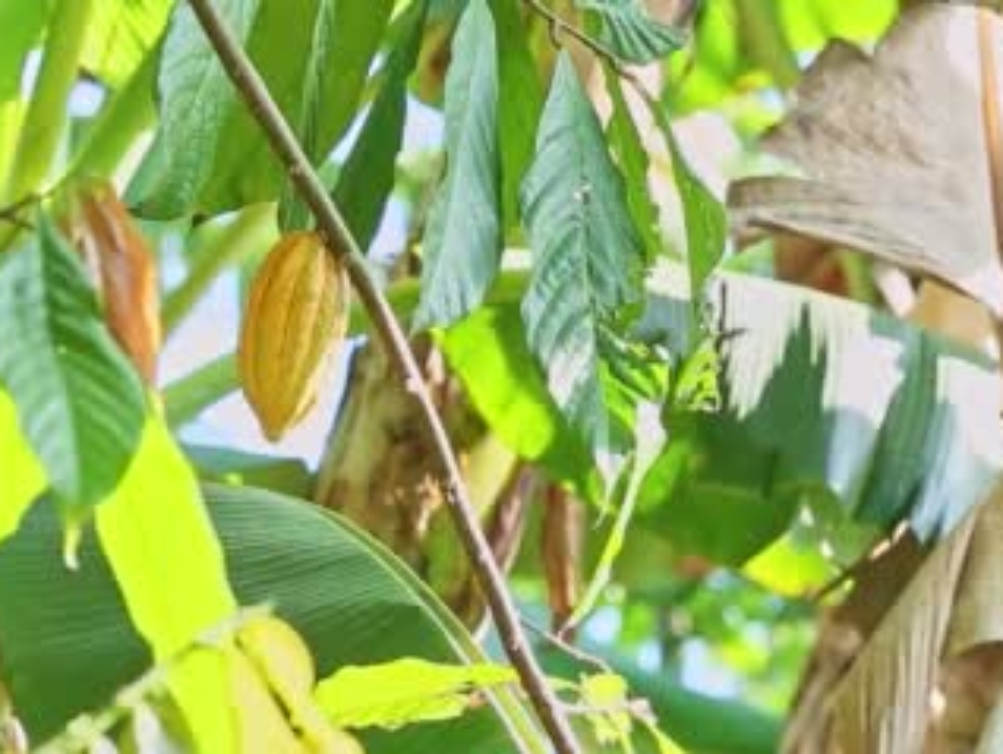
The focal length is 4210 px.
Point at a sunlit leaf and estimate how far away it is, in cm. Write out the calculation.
Location: (575, 253)
Opposite edges: (566, 58), (591, 446)
Apparent size = sqrt((591 - 566)**2 + (446 - 58)**2) = 389 px
Real size ~ 26.6 cm
Depth = focal length * real size / apparent size = 4210 * 26.6 / 389 = 287.9 cm
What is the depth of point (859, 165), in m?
4.037
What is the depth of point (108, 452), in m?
2.501
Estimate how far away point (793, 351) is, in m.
4.278
